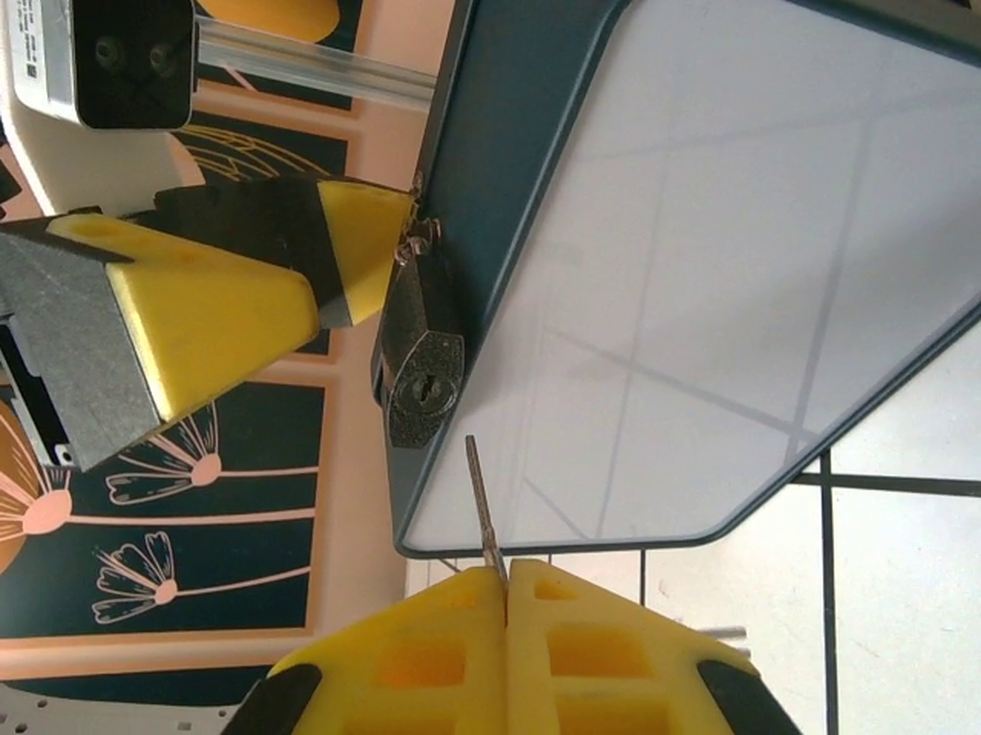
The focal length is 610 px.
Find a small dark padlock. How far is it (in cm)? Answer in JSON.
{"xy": [420, 325], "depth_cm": 12.9}
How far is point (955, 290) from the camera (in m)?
0.14
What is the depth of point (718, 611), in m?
0.22
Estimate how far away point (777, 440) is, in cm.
18.2
